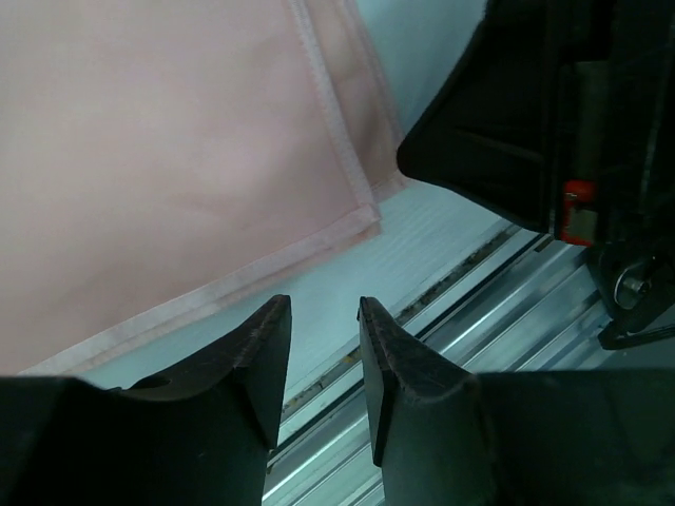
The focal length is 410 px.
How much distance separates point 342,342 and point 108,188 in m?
0.125

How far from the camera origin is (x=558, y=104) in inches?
4.02

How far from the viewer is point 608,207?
0.323 feet

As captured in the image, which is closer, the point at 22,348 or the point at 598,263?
the point at 22,348

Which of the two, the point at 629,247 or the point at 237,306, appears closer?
the point at 237,306

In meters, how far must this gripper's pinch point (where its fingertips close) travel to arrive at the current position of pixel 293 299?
0.048

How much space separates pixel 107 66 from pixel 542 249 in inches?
8.72

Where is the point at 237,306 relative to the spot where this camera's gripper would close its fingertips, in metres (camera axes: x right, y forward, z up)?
(-0.041, 0.039, -0.005)

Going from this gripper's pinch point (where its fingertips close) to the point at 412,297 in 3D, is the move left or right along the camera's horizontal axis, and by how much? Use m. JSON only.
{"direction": "right", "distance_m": 0.043}

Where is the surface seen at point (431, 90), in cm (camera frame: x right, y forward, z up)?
(4.1, 18.4, 7.6)

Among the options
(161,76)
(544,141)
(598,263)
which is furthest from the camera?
(598,263)

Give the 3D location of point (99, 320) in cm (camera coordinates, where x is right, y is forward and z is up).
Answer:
(-10.2, 17.4, -2.6)

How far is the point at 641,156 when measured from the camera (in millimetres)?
89

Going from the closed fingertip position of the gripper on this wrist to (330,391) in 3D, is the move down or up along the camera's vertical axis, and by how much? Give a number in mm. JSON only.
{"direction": "down", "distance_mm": 53}

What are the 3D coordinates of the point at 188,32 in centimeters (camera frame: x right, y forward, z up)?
(-5.7, 15.3, 8.5)

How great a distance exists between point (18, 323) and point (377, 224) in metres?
0.157

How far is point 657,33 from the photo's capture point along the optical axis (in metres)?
0.080

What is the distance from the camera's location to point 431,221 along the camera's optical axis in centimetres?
20.3

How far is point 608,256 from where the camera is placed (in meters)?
0.232

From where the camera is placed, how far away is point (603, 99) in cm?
9.1

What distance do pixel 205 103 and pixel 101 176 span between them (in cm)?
4.9

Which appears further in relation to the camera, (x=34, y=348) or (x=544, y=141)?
(x=34, y=348)

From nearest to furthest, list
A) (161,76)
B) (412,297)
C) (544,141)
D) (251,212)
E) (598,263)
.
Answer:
(544,141) → (161,76) → (251,212) → (412,297) → (598,263)

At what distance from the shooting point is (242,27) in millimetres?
157

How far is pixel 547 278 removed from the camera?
23.3 cm

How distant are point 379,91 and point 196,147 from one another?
80mm

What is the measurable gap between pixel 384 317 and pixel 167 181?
0.106 m
